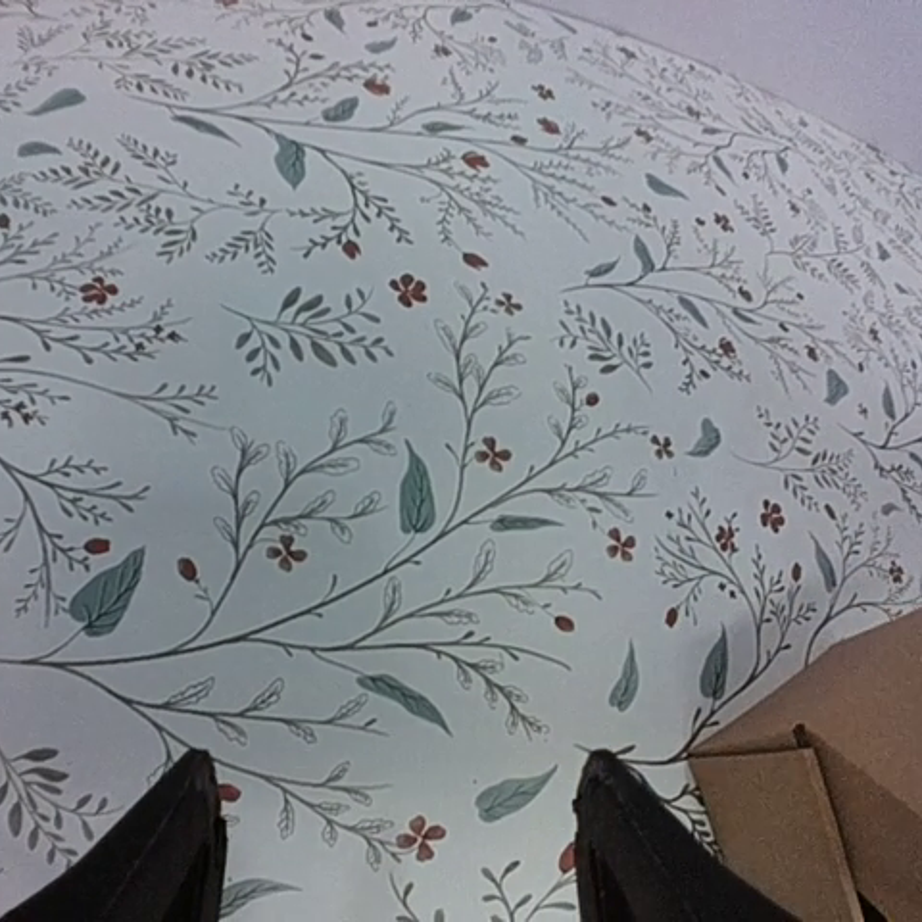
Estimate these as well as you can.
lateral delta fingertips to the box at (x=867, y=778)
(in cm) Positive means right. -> 13.6
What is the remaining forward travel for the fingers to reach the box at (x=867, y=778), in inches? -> 1.0
